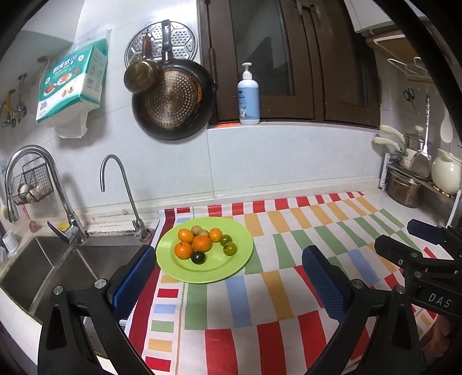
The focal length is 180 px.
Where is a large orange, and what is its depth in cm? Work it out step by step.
Position in the image: (201, 242)
Edge pixels: (192, 240), (211, 245)
Size in pixels = sqrt((211 - 192)^2 + (245 - 240)^2) = 20 px
Actual size: about 4.2 cm
Depth = focal length * actual size / size in pixels = 180 * 4.2 / 20 = 37.8 cm
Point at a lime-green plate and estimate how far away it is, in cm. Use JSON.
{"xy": [219, 266], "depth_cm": 33.6}
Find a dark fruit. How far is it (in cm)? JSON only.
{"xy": [198, 257], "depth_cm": 33.7}
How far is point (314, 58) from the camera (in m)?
0.425
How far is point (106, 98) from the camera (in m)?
0.366
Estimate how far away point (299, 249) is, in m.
0.360
